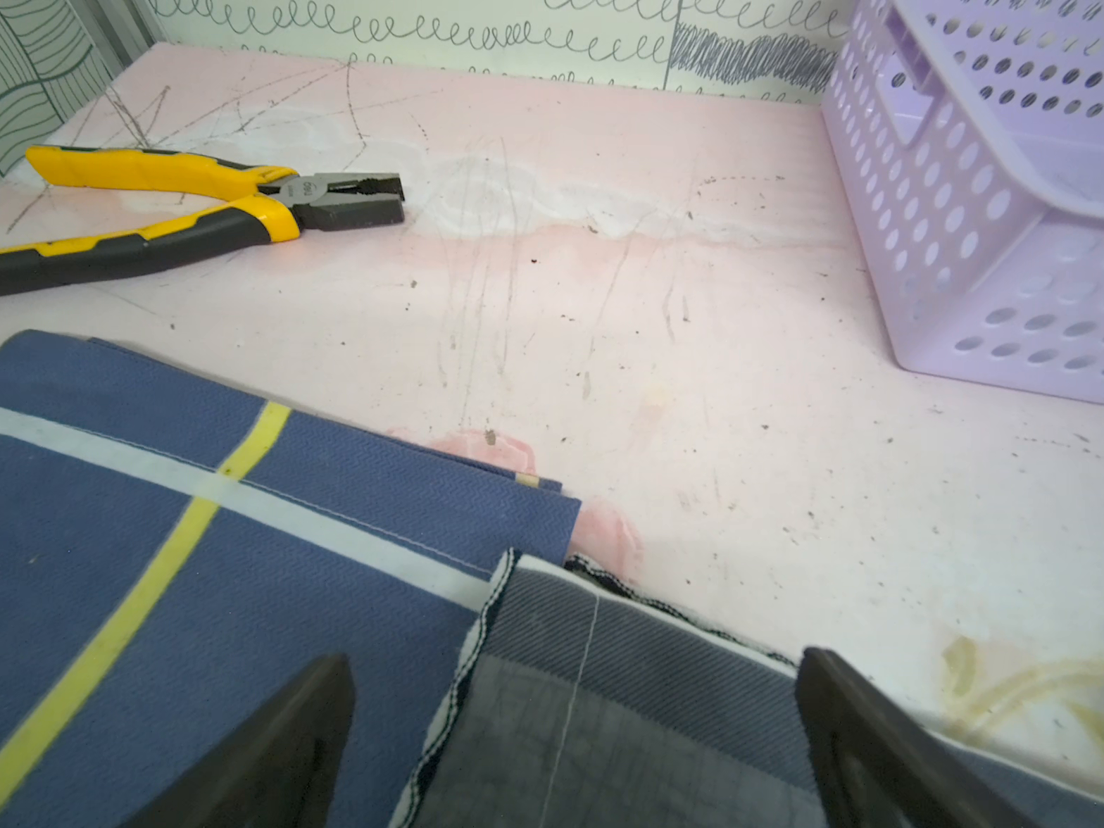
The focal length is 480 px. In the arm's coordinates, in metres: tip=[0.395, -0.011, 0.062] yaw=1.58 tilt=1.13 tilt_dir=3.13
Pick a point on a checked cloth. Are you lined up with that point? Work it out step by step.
Checked cloth: pixel (638, 731)
Spot straight below the gripper: (571, 700)
Gap right in the picture ~ 0.016 m
Gap up in the picture ~ -0.006 m
Picture right, in the arm's axes = (cos(yaw), sin(yaw)) = (cos(1.58), sin(1.58)) = (-0.009, 1.000)
Picture up, in the arm's axes = (-sin(yaw), cos(yaw)) = (-1.000, -0.009)
Move = gap right * picture right + gap up * picture up = 0.016 * (-0.009, 1.000) + (-0.006) * (-1.000, -0.009) = (0.006, 0.016) m
Goal = tip + move = (0.395, -0.011) + (0.006, 0.016) = (0.401, 0.005) m
Distance to move = sqrt(0.006**2 + 0.016**2) = 0.017 m
Lined up (within 0.02 m)? 0.017 < 0.02, so yes
